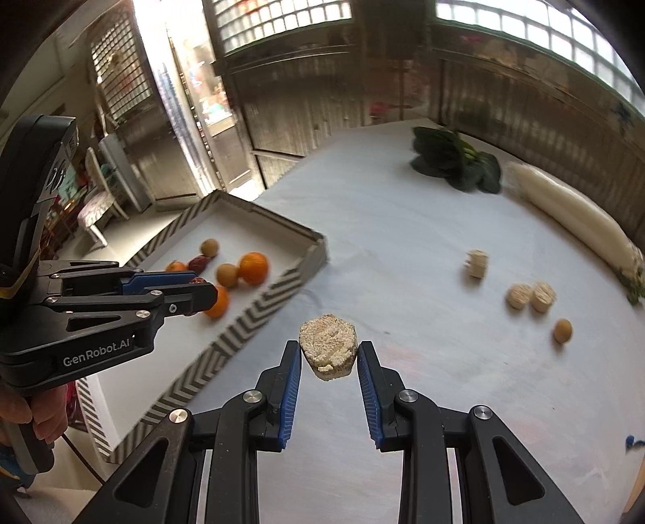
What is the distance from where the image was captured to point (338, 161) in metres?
0.406

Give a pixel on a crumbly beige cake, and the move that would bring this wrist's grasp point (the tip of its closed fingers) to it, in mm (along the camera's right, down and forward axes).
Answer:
[328, 346], offset (1, -8, -15)

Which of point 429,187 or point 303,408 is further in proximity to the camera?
point 429,187

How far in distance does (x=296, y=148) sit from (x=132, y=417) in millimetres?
971

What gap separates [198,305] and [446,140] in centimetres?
40.9

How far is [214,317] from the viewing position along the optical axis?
0.793 ft

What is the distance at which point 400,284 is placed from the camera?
0.784ft

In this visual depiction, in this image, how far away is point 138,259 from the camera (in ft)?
0.936

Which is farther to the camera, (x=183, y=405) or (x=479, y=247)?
(x=479, y=247)

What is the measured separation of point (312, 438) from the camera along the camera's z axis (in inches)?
6.55

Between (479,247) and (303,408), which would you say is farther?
(479,247)

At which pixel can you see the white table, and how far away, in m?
[403,242], 0.271 m

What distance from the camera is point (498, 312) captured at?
0.203m

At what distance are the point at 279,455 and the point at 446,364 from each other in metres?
0.156

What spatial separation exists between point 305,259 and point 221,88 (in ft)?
3.701

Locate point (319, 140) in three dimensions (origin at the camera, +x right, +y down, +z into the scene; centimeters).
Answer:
(-1.9, -50.8, 76.2)

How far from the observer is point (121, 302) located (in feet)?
0.295

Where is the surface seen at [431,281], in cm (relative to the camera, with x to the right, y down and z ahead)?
(10.9, -0.4, 23.6)

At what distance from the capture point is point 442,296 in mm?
224
